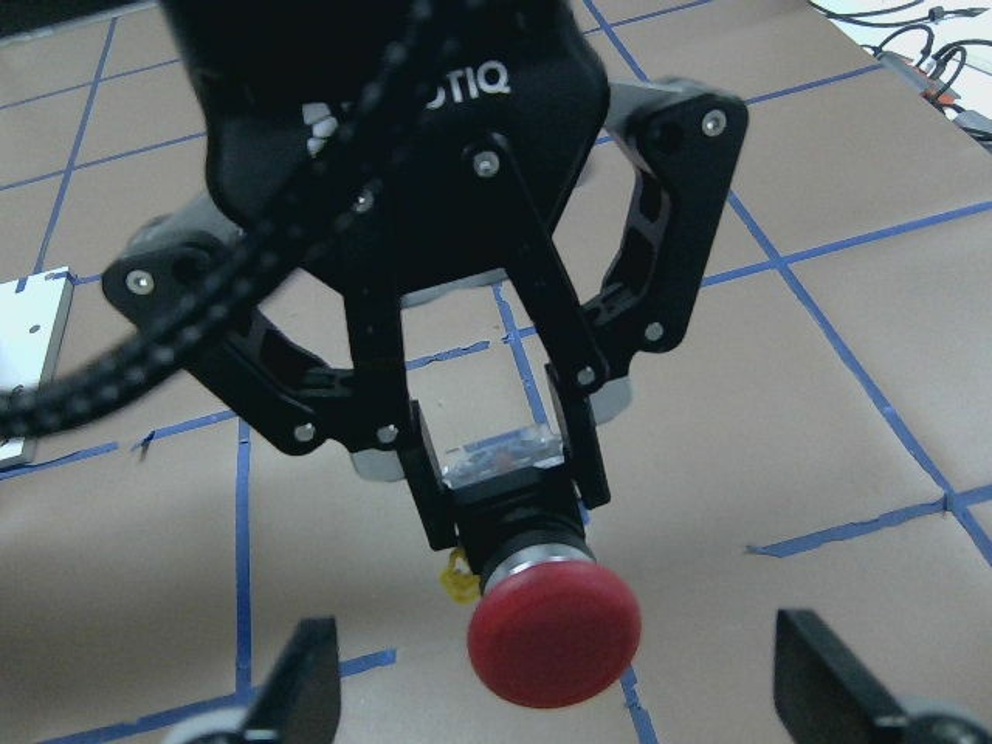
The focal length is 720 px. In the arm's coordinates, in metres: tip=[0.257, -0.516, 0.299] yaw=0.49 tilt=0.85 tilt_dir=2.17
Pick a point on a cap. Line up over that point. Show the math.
Cap: pixel (552, 628)
Where the gripper would land: (552, 631)
Error right in the image ≈ 0.001 m
Error up in the image ≈ 0.000 m
Image right, in the arm's axes = (cos(yaw), sin(yaw)) = (cos(0.49), sin(0.49)) = (0.882, 0.471)
Image up, in the arm's axes = (-sin(yaw), cos(yaw)) = (-0.471, 0.882)
Move = error right * image right + error up * image up = 0.001 * (0.882, 0.471) + 0.000 * (-0.471, 0.882) = (0.001, 0.000) m
New position = tip + move = (0.257, -0.516) + (0.001, 0.000) = (0.258, -0.516) m
Distance to move = sqrt(0.001^2 + 0.000^2) = 0.001 m
Lined up before the move (within 0.02 m)? 0.001 < 0.02, so yes
